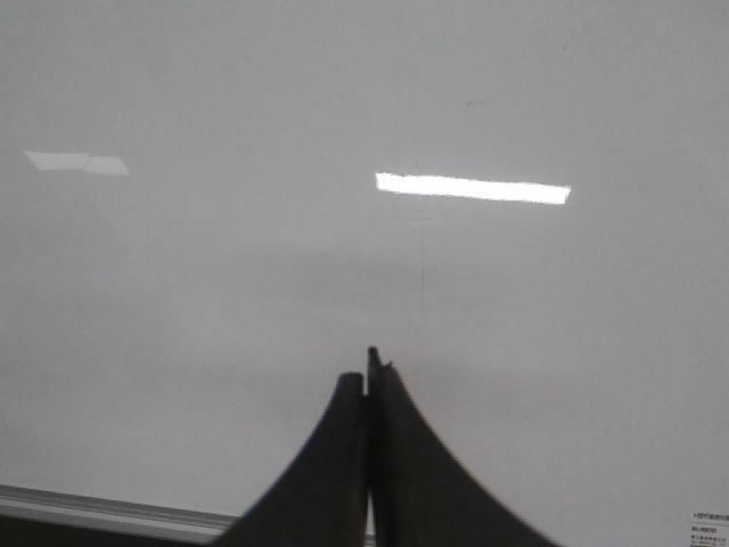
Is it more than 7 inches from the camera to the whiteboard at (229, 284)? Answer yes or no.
yes
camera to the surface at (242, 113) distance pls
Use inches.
The estimated depth of the surface at (242, 113) from the camera is 12.3 inches.
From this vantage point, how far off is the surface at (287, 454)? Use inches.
The estimated depth of the surface at (287, 454) from the camera is 12.8 inches.
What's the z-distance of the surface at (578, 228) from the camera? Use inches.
The surface at (578, 228) is at a depth of 11.7 inches.
